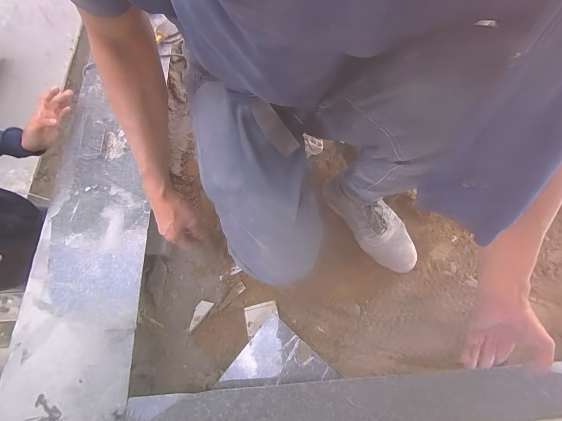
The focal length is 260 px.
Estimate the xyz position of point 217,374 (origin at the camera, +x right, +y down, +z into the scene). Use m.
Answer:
(-0.136, 0.352, 0.554)

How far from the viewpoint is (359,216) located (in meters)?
0.562

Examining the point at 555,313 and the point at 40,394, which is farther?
the point at 555,313

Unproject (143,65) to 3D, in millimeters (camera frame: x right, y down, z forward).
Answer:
(-192, -202, 360)

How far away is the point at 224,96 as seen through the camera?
379 mm

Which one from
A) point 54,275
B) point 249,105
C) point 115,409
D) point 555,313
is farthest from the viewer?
point 555,313

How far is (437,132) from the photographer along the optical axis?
211 millimetres

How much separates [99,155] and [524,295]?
879mm

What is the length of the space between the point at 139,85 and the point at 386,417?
668 mm

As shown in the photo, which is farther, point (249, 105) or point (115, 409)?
point (115, 409)

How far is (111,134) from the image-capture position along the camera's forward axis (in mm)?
650

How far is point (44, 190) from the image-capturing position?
1696mm

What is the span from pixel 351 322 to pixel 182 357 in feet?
1.262

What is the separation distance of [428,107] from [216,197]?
29.4cm

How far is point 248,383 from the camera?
51.7cm

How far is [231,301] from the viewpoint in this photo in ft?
2.055

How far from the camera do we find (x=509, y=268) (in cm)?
39.1

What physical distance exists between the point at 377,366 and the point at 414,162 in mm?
494

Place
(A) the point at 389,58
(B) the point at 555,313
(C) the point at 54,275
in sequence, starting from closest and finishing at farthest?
1. (A) the point at 389,58
2. (C) the point at 54,275
3. (B) the point at 555,313

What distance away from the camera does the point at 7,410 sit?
449mm

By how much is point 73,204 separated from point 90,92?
32.9 cm

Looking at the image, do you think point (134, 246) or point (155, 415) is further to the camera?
point (134, 246)

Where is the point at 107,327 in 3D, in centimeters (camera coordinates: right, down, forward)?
(-33.0, 22.4, 49.4)
